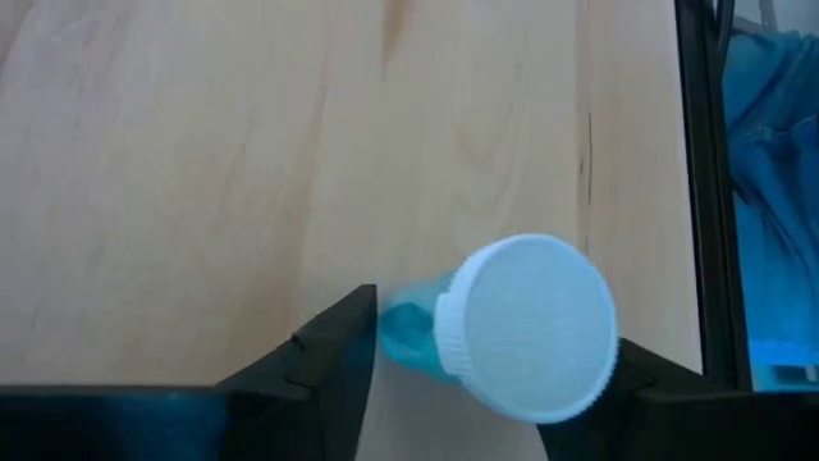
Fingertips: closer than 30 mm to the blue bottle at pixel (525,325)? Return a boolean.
false
